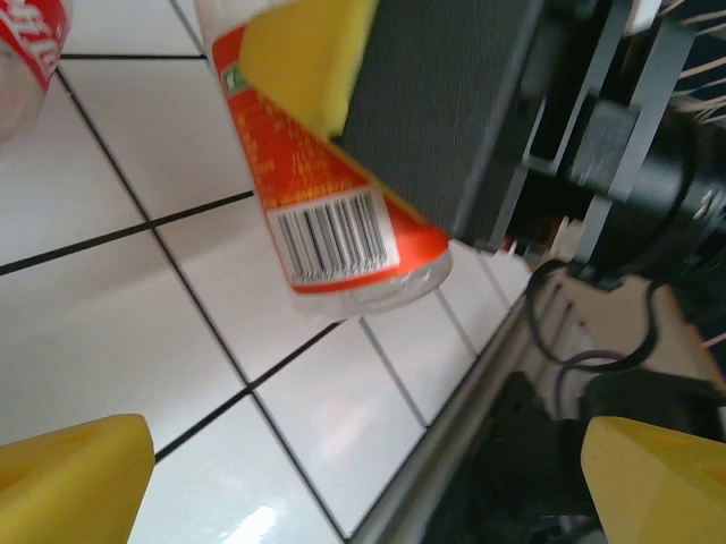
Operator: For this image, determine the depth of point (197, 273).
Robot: 24.0 cm.
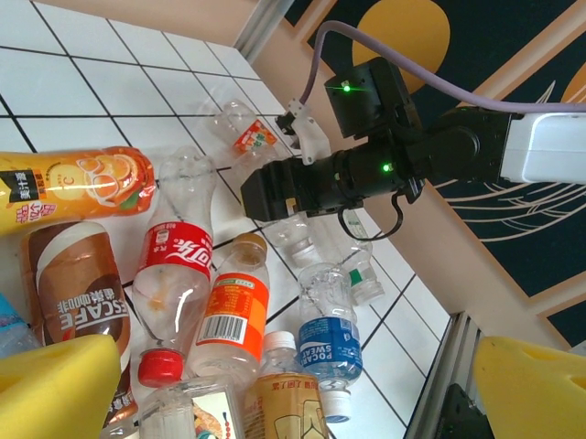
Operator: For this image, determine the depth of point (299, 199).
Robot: 38.9 cm.
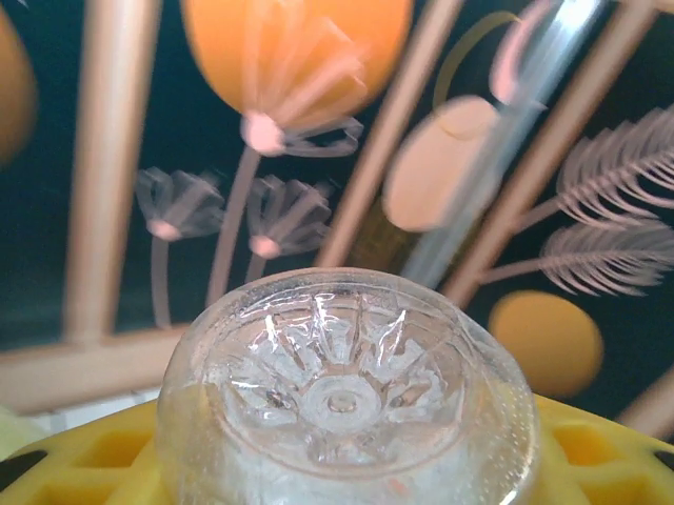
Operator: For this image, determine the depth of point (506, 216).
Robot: 74.5 cm.
